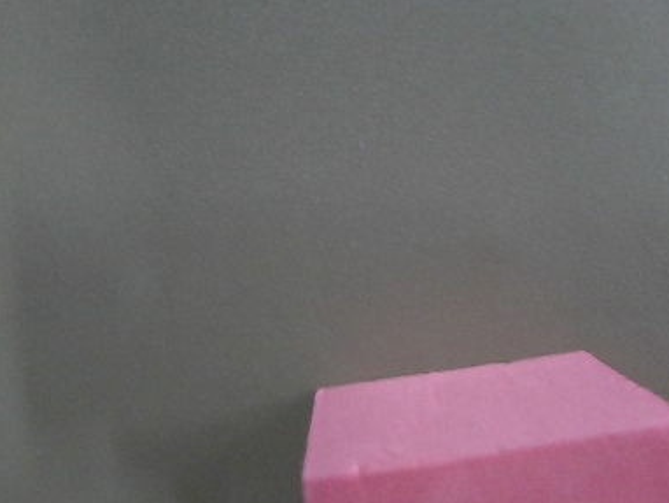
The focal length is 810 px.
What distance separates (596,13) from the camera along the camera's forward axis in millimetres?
179

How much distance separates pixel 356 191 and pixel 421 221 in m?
0.016

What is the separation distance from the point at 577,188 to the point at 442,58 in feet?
0.140

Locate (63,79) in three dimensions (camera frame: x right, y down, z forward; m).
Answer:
(-0.060, -0.038, 0.182)

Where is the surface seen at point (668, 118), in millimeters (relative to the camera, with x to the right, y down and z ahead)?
(76, -30, 180)

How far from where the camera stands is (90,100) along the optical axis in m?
0.182

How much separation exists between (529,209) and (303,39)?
64mm

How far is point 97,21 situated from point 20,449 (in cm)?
9.7

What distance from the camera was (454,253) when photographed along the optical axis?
0.600ft

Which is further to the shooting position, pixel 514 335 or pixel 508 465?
pixel 514 335

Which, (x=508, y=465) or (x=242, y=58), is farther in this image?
(x=242, y=58)

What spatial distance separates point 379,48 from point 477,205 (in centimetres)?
4.2

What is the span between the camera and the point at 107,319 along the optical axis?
0.186 meters

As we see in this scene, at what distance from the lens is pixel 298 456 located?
7.35 inches

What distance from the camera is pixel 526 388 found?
0.159 metres

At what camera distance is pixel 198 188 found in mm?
183

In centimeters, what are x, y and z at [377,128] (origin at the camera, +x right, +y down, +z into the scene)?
(1.0, -2.8, 18.1)

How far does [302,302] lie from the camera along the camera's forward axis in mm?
184

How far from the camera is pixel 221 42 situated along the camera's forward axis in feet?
0.594

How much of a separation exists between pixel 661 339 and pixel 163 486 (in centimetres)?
11.8
